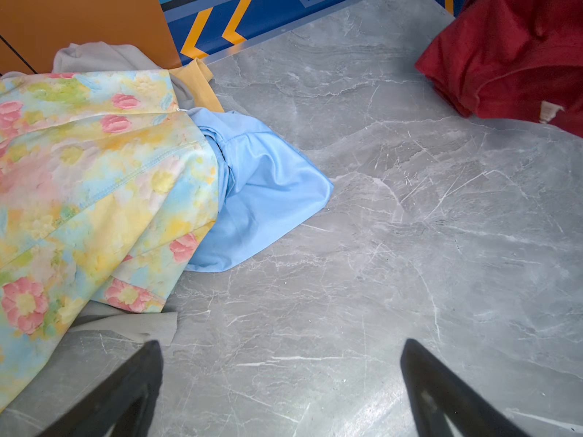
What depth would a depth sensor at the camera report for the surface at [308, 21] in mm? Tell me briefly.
Roughly 488 mm.
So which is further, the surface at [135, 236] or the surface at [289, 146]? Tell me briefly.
the surface at [289, 146]
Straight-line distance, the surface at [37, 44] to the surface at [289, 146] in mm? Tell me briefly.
About 370 mm apart.
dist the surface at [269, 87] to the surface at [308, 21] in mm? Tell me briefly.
Estimated: 186 mm.
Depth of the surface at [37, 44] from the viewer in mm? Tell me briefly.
Around 319 mm.
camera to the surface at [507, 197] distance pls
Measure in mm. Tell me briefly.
I'd say 380 mm.
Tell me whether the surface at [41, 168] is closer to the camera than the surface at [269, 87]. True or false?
True.
